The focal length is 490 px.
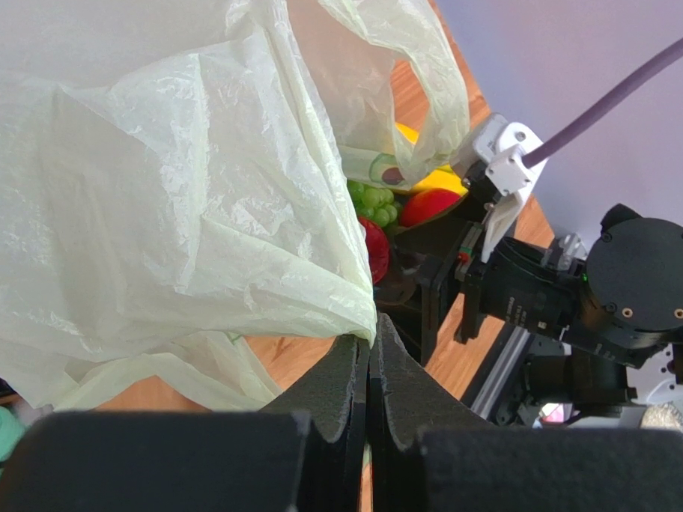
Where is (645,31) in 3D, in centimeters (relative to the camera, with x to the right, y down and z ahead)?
(39.6, -29.3, 60.7)

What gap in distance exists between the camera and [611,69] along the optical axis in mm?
655

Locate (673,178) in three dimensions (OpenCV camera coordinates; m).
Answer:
(0.489, -0.115, 0.683)

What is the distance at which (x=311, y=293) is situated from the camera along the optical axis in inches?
4.72

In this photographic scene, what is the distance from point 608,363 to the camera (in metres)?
0.53

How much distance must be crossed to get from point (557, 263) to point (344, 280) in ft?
0.73

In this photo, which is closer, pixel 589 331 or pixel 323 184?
pixel 323 184

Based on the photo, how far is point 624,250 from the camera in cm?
22.7

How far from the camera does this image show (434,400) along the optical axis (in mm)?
84

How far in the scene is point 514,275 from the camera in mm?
303

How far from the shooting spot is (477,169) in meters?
0.27

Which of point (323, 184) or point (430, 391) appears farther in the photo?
point (323, 184)

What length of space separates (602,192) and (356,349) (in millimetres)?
779

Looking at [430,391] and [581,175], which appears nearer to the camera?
[430,391]

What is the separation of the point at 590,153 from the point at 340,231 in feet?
2.44

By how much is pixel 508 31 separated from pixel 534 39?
41 millimetres

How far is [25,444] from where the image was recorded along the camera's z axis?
0.03 m

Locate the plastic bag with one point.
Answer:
[110, 192]
